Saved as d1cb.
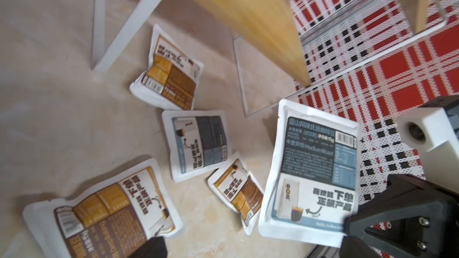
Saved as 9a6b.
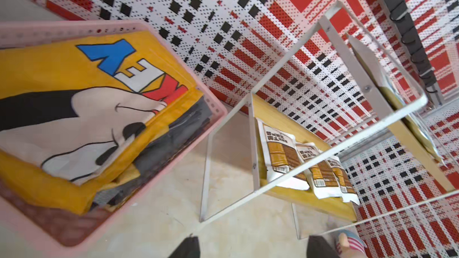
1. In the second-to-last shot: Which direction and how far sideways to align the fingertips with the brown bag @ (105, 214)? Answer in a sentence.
Taken left-right from the claw, the brown bag @ (105, 214) is located 14.1 centimeters left.
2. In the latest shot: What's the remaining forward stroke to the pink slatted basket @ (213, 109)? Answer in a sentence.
The forward distance from the fingertips along the tool axis to the pink slatted basket @ (213, 109) is 35.5 centimeters.
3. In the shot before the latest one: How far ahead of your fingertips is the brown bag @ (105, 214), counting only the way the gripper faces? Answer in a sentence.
The fingertips would draw level with the brown bag @ (105, 214) after a forward move of 6.9 centimeters.
